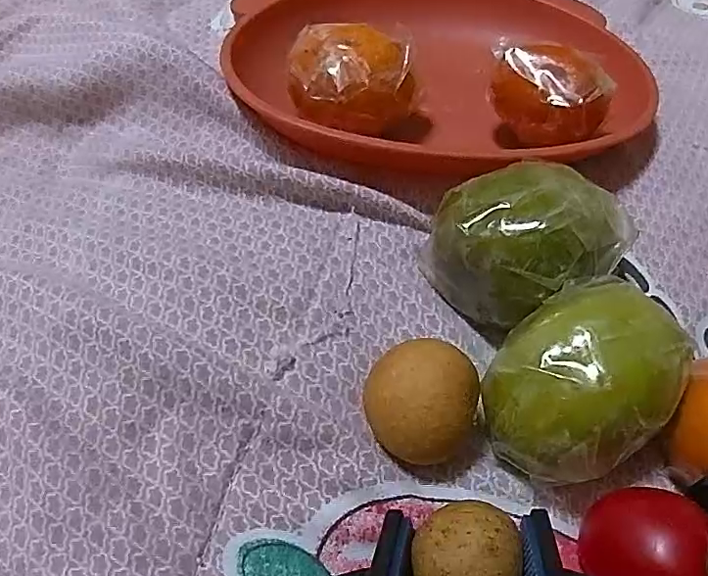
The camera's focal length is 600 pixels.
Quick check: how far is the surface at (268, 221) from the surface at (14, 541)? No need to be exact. Approximately 105 mm.
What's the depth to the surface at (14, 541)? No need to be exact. Approximately 104 mm.
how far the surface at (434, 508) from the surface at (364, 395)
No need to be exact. Approximately 28 mm.
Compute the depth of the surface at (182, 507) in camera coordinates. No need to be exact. Approximately 113 mm.
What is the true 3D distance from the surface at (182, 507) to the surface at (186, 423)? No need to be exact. Approximately 19 mm.
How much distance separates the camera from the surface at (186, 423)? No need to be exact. Approximately 124 mm.
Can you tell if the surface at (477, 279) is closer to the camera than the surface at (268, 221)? Yes.
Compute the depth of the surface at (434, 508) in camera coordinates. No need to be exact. Approximately 120 mm.
